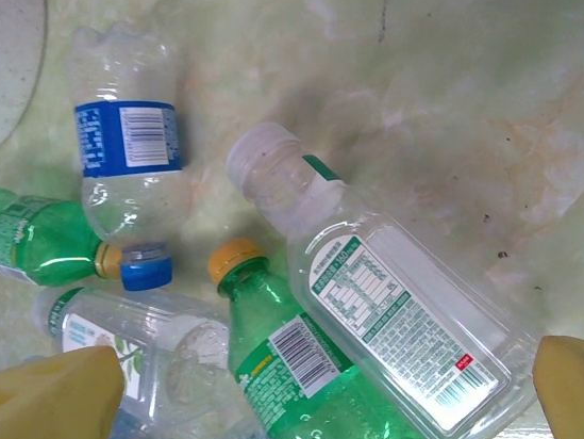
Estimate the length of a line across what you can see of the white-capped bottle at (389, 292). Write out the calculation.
Physical size ≈ 16.0 cm
Opposite edges: (242, 136), (510, 420)
Apparent size = √((510 − 242)² + (420 − 136)²) = 390 px
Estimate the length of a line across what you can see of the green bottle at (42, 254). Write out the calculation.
Physical size ≈ 5.8 cm
Opposite edges: (37, 284), (53, 199)
Apparent size = √((53 − 37)² + (284 − 199)²) = 86 px
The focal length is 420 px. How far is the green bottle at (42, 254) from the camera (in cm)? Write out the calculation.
Distance = focal length × physical size ÷ apparent size = 420 × 5.8 ÷ 86 = 28.3 cm
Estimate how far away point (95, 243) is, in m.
0.278
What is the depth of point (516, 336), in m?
0.145
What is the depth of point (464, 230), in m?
0.198
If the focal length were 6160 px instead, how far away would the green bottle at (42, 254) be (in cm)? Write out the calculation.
Distance = focal length × physical size ÷ apparent size = 6160 × 5.8 ÷ 86 = 415.4 cm
